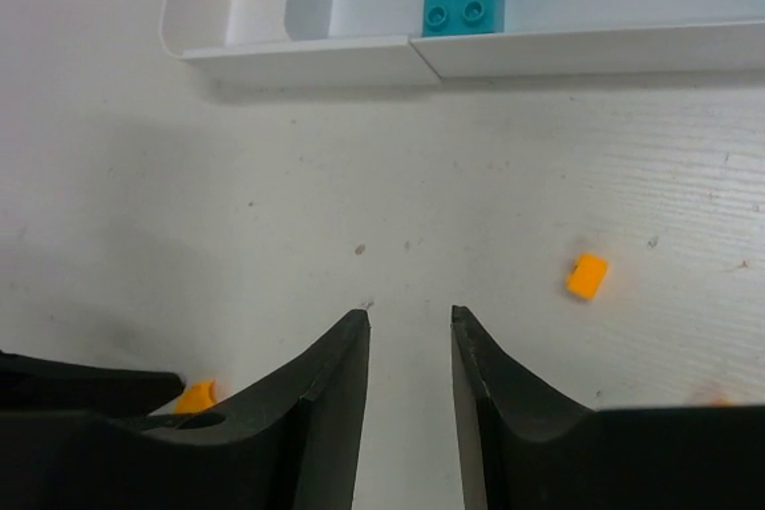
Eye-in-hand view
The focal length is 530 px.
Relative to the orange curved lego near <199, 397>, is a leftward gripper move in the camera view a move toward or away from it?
Toward
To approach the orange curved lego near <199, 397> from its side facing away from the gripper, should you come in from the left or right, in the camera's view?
Left
